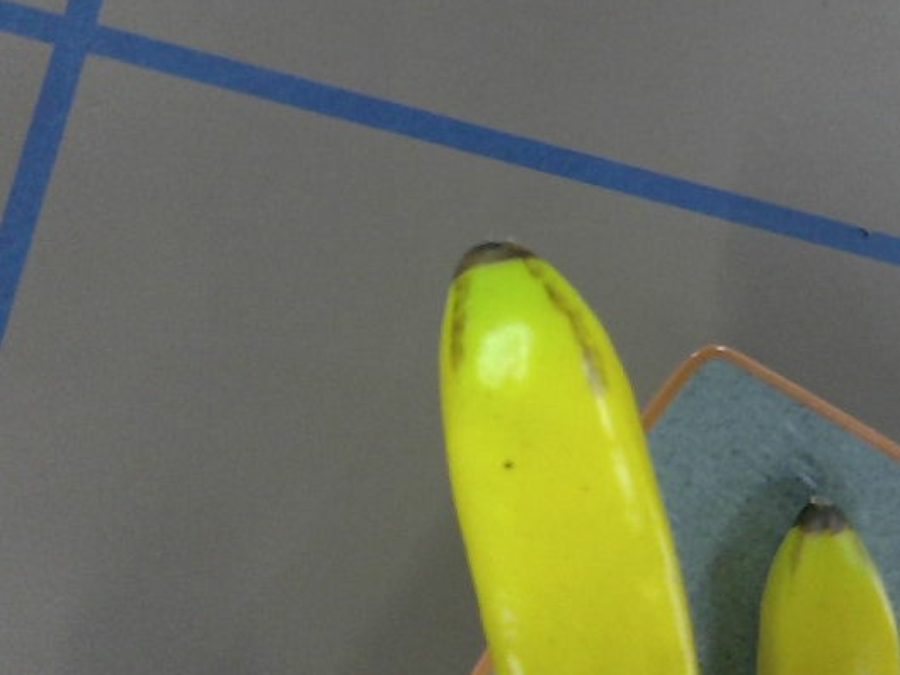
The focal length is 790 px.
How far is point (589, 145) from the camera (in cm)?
26.9
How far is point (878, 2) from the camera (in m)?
0.285
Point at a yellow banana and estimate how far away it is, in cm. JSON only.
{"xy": [562, 516], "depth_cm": 13.0}
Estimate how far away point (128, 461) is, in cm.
24.5
